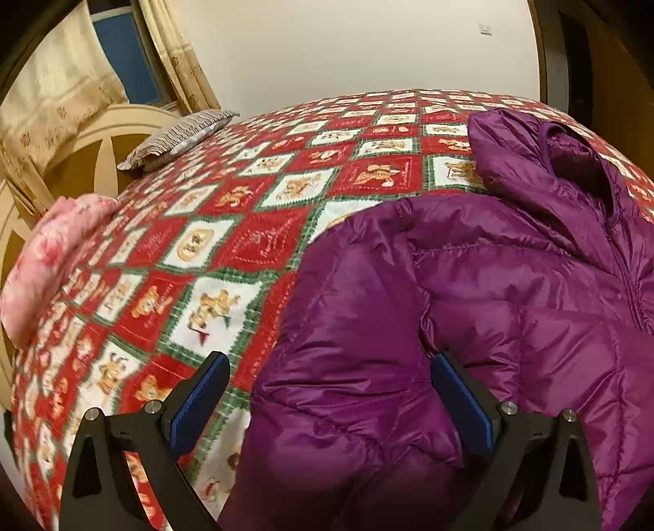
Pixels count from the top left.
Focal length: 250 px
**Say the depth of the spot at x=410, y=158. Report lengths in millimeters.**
259 mm.

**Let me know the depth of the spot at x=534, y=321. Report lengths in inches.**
3.4 in.

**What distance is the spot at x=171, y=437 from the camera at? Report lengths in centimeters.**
5.2 cm.

